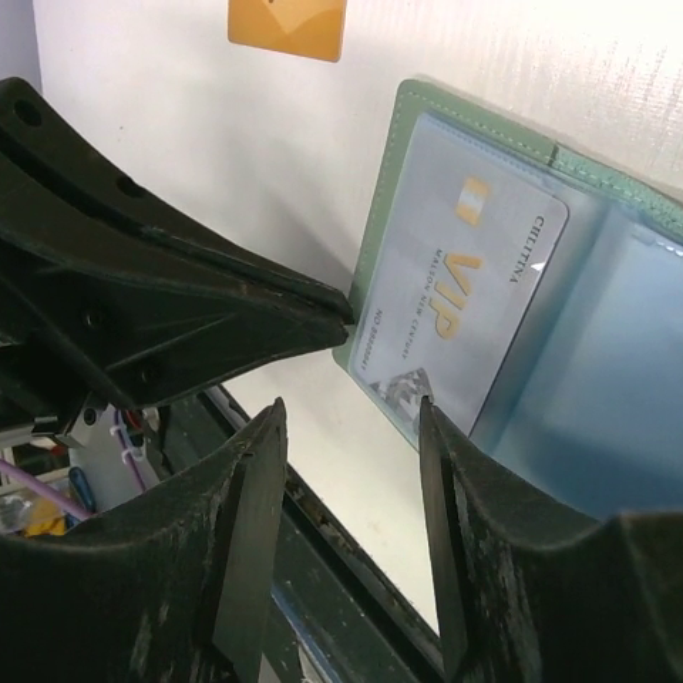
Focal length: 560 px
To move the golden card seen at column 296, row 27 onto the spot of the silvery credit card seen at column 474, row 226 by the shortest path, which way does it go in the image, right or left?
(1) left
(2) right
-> 2
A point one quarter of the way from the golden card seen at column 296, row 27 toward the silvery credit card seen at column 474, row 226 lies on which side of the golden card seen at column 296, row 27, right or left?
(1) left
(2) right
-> 2
